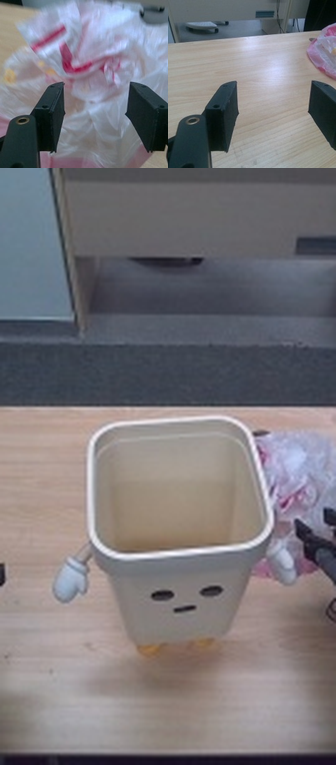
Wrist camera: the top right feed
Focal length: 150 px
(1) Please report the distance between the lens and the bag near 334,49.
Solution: 37.9 cm.
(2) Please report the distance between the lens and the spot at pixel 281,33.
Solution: 172.2 cm.
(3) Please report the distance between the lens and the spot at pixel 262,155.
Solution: 21.2 cm.
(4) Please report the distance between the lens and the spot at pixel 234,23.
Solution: 221.4 cm.
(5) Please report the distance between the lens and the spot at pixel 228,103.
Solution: 8.0 cm.
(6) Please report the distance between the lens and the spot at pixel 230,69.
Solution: 36.8 cm.
